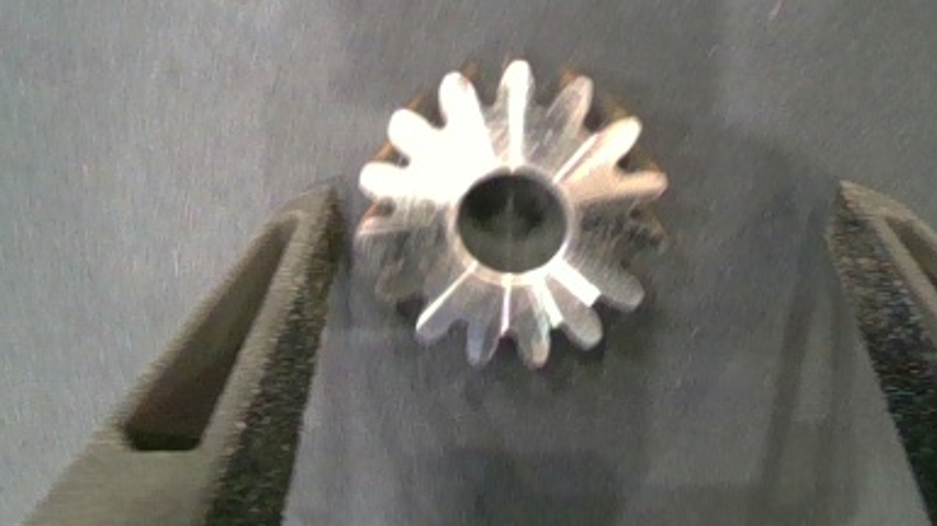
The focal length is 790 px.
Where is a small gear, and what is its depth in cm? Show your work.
Position in the image: (478, 264)
Edge pixels: (361, 182), (649, 245)
Apparent span = √((649 − 361)² + (245 − 182)²) = 295 px
Physical span ≈ 4.4 cm
Depth = focal length × physical span ÷ apparent span = 790 × 4.4 ÷ 295 = 11.8 cm
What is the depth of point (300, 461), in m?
0.14
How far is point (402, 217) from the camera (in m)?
0.12
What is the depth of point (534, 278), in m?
0.12
